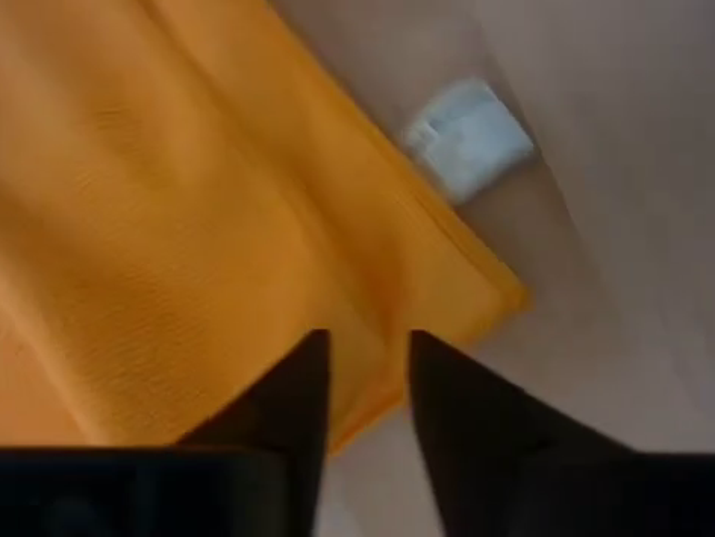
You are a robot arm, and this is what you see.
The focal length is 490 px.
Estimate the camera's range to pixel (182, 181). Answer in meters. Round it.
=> 0.13
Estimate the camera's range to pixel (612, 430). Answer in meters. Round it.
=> 0.12
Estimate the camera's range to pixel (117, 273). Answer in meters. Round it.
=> 0.13
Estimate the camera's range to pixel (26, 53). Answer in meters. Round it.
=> 0.13
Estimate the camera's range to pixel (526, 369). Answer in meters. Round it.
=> 0.13
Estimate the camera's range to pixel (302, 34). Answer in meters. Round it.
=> 0.13
